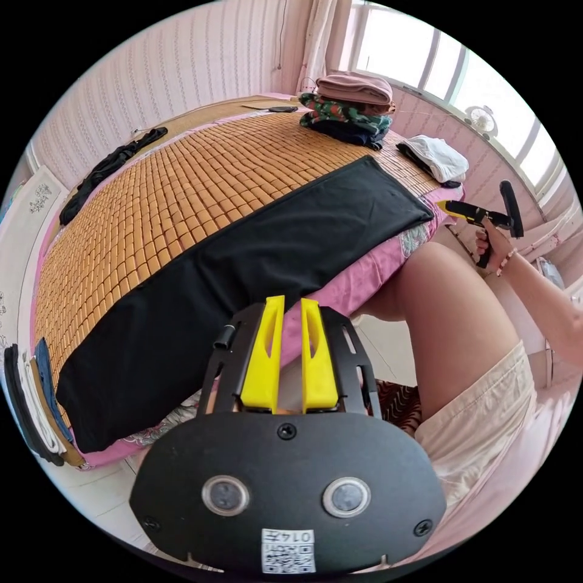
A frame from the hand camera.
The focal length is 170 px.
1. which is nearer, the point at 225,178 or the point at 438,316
the point at 438,316
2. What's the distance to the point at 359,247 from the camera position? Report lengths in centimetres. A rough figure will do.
30 cm
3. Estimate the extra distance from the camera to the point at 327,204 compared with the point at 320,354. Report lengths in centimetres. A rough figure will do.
25 cm
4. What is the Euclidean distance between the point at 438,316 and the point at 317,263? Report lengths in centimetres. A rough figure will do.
24 cm
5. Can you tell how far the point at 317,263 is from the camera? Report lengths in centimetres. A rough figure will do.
28 cm
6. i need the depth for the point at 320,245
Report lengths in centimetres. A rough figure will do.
29 cm
